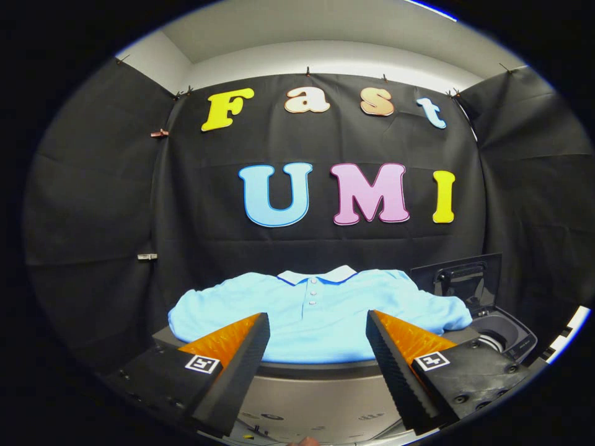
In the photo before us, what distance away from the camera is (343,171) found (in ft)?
2.85

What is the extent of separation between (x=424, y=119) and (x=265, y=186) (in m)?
0.99

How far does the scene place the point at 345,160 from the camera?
0.87m

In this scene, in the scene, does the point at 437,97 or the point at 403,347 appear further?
the point at 437,97

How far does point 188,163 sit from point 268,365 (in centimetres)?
102.4

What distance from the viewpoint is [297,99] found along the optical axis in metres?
0.89

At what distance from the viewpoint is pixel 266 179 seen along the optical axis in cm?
87.1

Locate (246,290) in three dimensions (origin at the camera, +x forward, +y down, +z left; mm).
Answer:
(323, 131, 89)

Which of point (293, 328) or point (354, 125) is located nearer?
point (293, 328)

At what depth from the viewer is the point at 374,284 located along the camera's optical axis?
12.10 inches

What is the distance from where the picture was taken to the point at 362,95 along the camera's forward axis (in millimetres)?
876

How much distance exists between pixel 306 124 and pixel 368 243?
710 mm

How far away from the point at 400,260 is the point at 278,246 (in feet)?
1.85

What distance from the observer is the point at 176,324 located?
0.18 m

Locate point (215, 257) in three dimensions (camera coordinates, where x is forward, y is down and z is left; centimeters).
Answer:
(88.0, 18.1, 38.5)

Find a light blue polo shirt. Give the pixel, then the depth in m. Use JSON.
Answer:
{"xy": [313, 313], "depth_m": 0.232}

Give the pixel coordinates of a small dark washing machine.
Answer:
[502, 337]

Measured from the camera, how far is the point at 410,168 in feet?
2.79
